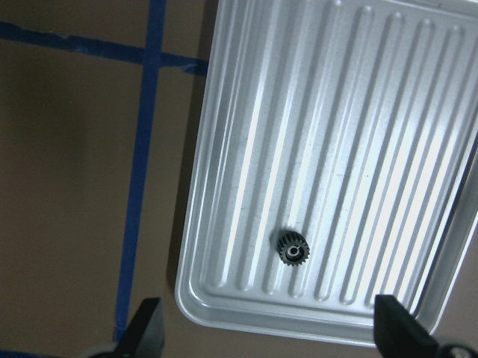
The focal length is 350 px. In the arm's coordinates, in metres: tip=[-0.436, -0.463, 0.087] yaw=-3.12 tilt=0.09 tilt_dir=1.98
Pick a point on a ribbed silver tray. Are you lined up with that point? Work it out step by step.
Ribbed silver tray: at (339, 127)
Where the gripper would land: (252, 234)
Error right in the picture ~ 0.060 m
Error up in the picture ~ 0.075 m
Picture right, in the arm's axes = (cos(yaw), sin(yaw)) = (cos(-3.12), sin(-3.12)) = (-1.000, -0.022)
Picture up, in the arm's axes = (-sin(yaw), cos(yaw)) = (0.022, -1.000)
Move = error right * picture right + error up * picture up = 0.060 * (-1.000, -0.022) + 0.075 * (0.022, -1.000) = (-0.058, -0.076) m
New position = tip + move = (-0.436, -0.463) + (-0.058, -0.076) = (-0.494, -0.539) m
Distance to move = sqrt((-0.058)**2 + (-0.076)**2) = 0.096 m
Lined up (within 0.02 m)? 0.096 >= 0.02, so no
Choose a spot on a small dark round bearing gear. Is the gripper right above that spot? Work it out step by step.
Small dark round bearing gear: at (293, 247)
Where the gripper would land: (252, 234)
Error right in the picture ~ 0.028 m
Error up in the picture ~ -0.010 m
Picture right, in the arm's axes = (cos(yaw), sin(yaw)) = (cos(-3.12), sin(-3.12)) = (-1.000, -0.022)
Picture up, in the arm's axes = (-sin(yaw), cos(yaw)) = (0.022, -1.000)
Move = error right * picture right + error up * picture up = 0.028 * (-1.000, -0.022) + (-0.010) * (0.022, -1.000) = (-0.028, 0.009) m
New position = tip + move = (-0.436, -0.463) + (-0.028, 0.009) = (-0.464, -0.454) m
Distance to move = sqrt((-0.028)**2 + 0.009**2) = 0.029 m
Lined up (within 0.02 m)? 0.029 >= 0.02, so no
